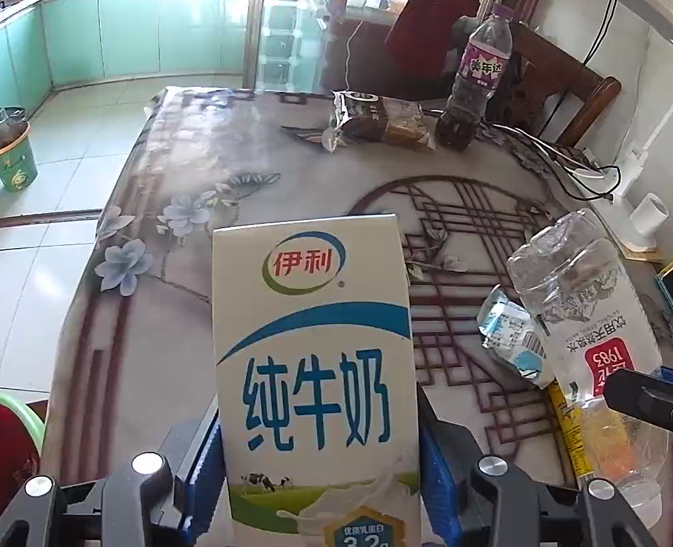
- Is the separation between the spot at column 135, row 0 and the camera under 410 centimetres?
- yes
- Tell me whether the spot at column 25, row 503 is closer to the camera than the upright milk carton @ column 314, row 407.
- yes
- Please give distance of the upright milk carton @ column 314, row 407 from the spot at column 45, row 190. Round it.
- around 1.87 metres
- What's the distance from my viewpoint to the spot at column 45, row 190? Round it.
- around 1.36 metres
